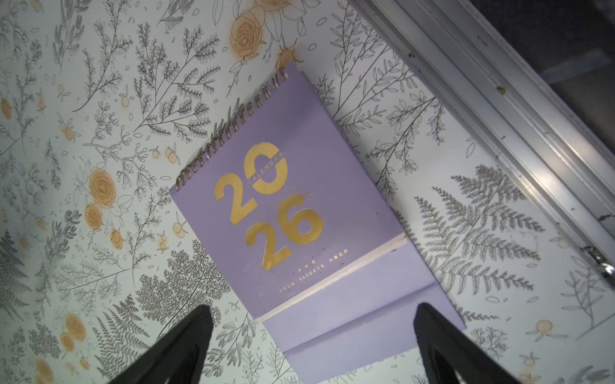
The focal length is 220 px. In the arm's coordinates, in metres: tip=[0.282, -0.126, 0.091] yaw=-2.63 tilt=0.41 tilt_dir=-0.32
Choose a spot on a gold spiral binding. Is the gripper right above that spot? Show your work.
Gold spiral binding: pixel (203, 154)
Where the gripper would land: (338, 250)
Offset right in the image ~ -0.116 m
Offset up in the image ~ 0.066 m
Image right, in the arm's axes = (cos(yaw), sin(yaw)) = (cos(-2.63), sin(-2.63)) = (-0.872, -0.490)
Image up, in the arm's axes = (-sin(yaw), cos(yaw)) = (0.490, -0.872)
Move = offset right * image right + offset up * image up = -0.116 * (-0.872, -0.490) + 0.066 * (0.490, -0.872) = (0.133, -0.001) m
Target = tip + move = (0.282, -0.126) + (0.133, -0.001) = (0.415, -0.127) m
Distance to move = sqrt(0.133**2 + (-0.001)**2) = 0.133 m
Lined up (within 0.02 m)? 0.133 >= 0.02, so no
